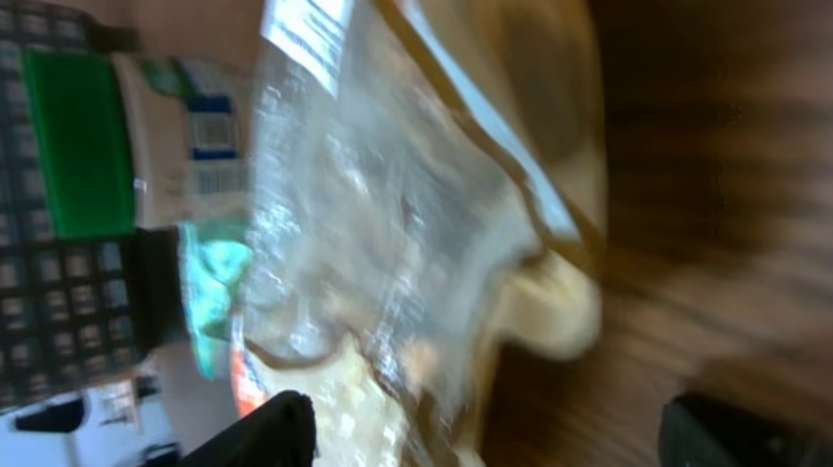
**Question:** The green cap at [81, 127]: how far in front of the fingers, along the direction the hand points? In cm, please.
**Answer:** 8.7 cm

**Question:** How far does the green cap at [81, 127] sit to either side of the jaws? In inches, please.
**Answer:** 5.1 in to the left

